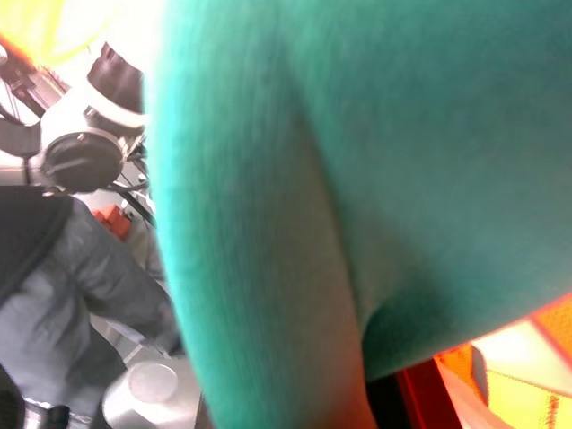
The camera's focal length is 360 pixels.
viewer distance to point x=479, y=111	2.1 inches
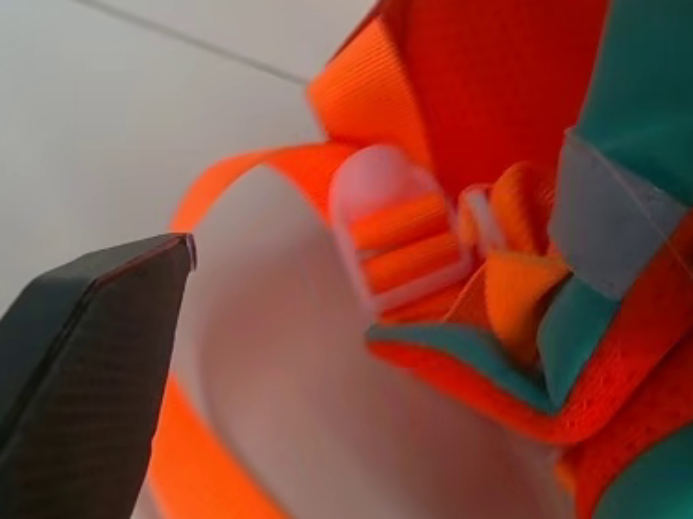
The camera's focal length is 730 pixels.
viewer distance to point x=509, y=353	5.1 inches
